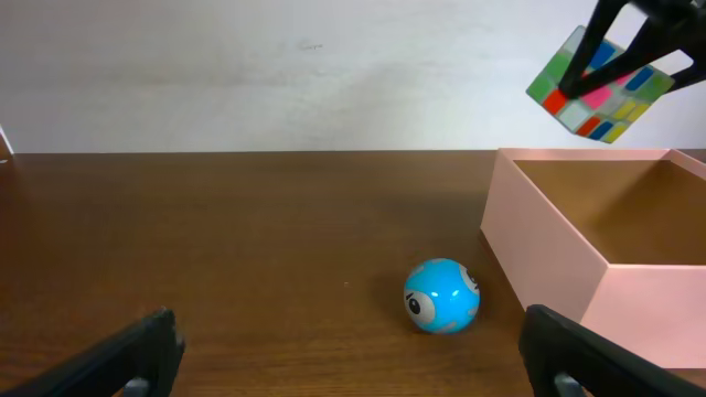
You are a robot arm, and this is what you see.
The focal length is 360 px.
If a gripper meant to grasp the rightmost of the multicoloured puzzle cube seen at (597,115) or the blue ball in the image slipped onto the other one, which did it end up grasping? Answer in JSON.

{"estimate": "the blue ball"}

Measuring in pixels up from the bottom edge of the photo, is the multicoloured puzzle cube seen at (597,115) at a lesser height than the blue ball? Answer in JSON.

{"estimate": "no"}

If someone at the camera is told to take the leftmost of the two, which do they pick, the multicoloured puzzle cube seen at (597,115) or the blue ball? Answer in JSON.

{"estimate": "the blue ball"}

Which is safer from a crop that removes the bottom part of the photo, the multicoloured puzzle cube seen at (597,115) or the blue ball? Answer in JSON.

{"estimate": "the multicoloured puzzle cube"}

